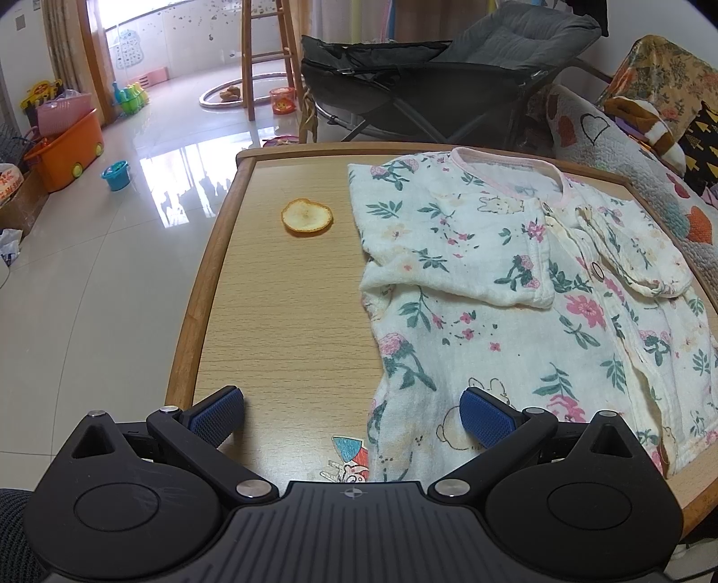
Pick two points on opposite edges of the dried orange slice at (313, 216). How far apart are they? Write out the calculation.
True span ≈ 3.8 cm
Edges: (281, 215), (333, 217)
Span in the image = √((333 − 281)² + (217 − 215)²) = 52 px
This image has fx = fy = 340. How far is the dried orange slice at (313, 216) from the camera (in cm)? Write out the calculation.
Distance from the camera = focal length × true span / span in the image = 340 × 3.8 / 52 = 24.8 cm
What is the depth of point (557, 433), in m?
0.081
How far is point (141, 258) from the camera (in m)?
0.894
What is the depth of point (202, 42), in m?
2.517
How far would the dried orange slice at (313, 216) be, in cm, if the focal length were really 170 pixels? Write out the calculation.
Distance from the camera = focal length × true span / span in the image = 170 × 3.8 / 52 = 12.4 cm
